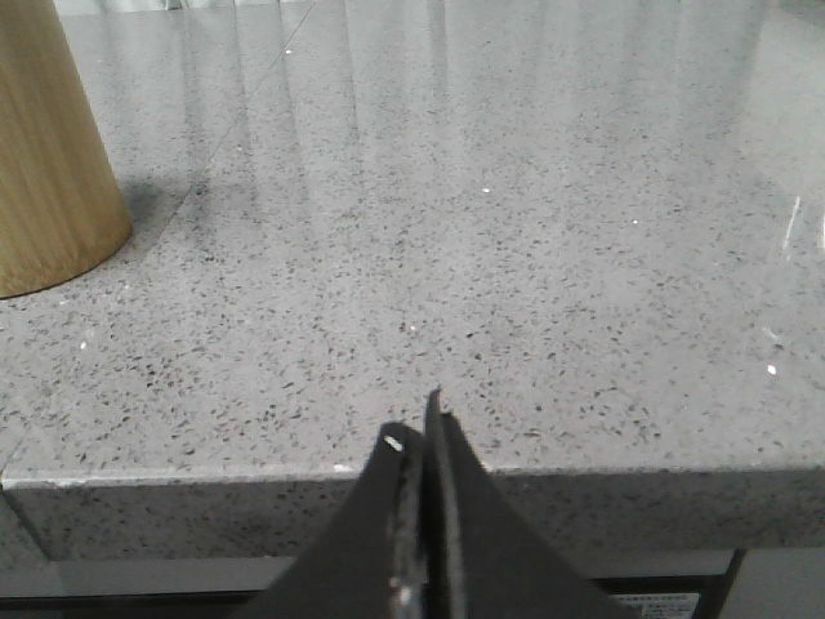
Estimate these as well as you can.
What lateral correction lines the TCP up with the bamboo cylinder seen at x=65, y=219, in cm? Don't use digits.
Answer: fourteen centimetres left
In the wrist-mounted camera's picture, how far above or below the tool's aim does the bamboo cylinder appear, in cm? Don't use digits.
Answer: one centimetre up
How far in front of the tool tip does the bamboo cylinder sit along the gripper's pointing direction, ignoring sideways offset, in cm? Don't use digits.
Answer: fourteen centimetres
